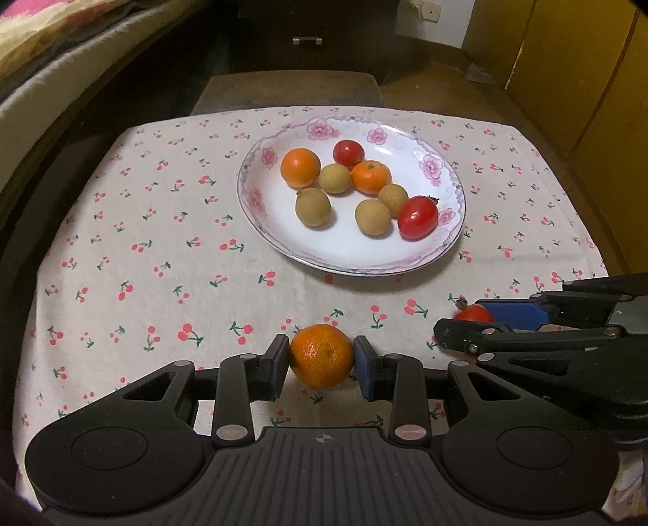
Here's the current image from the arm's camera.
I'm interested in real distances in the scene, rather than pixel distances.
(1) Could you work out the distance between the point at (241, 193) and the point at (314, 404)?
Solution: 156 millimetres
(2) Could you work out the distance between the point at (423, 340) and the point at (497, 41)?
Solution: 1269 millimetres
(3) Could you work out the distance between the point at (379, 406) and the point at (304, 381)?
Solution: 64 millimetres
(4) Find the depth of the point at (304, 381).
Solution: 144 millimetres
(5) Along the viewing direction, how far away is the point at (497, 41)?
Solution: 768 millimetres
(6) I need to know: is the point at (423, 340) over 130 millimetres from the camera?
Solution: yes
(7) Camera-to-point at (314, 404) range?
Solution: 177 millimetres
